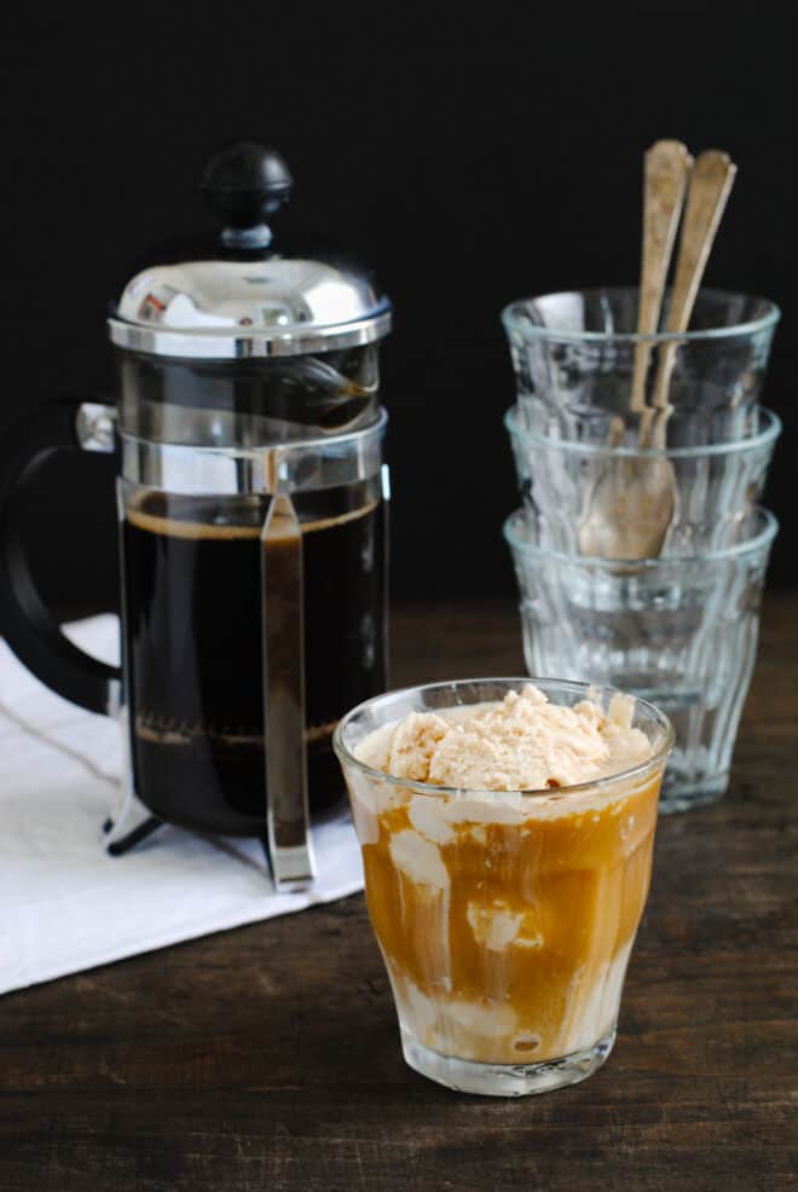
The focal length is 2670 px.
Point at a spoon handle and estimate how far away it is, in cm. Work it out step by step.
Location: (693, 255)
Opposite edges: (661, 429), (717, 149)
Span in pixels = √((717 − 661)² + (429 − 149)²) = 286 px
Real span ≈ 8.7 cm
Distance = focal length × real span ÷ span in pixels = 2670 × 8.7 ÷ 286 = 81.2 cm
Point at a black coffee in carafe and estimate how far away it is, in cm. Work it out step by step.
Location: (225, 646)
Opposite edges: (184, 822), (300, 496)
Span in pixels = √((300 − 184)² + (822 − 496)²) = 346 px
Real span ≈ 9.9 cm
Distance = focal length × real span ÷ span in pixels = 2670 × 9.9 ÷ 346 = 76.4 cm
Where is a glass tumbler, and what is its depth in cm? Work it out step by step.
Location: (504, 901)
Opposite edges: (479, 680), (526, 1089)
Span in pixels = √((526 − 479)² + (1089 − 680)²) = 412 px
Real span ≈ 10.2 cm
Distance = focal length × real span ÷ span in pixels = 2670 × 10.2 ÷ 412 = 66.1 cm
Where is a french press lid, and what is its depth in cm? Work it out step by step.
Location: (247, 282)
Opposite edges: (123, 291), (368, 277)
Span in pixels = √((368 − 123)² + (291 − 277)²) = 245 px
Real span ≈ 6.7 cm
Distance = focal length × real span ÷ span in pixels = 2670 × 6.7 ÷ 245 = 73.0 cm
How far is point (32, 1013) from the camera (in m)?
0.699
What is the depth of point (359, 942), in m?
0.735
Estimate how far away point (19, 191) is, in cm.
100.9
